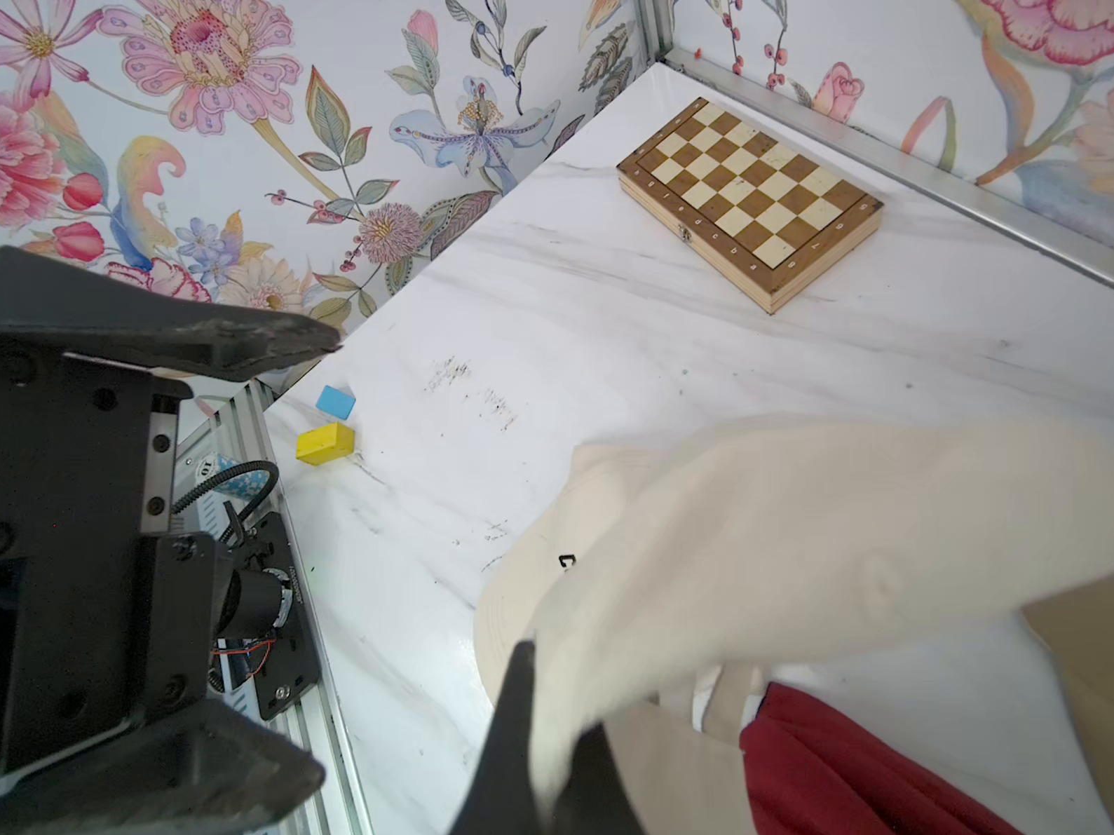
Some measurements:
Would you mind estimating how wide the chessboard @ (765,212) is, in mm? About 128 mm, judging by the image.
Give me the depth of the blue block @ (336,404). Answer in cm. Roughly 58.9 cm from the viewpoint.
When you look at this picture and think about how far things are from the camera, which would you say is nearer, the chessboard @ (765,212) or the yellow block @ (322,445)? Pretty sure it's the chessboard.
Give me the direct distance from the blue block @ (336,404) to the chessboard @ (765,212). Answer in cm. I get 51.8 cm.
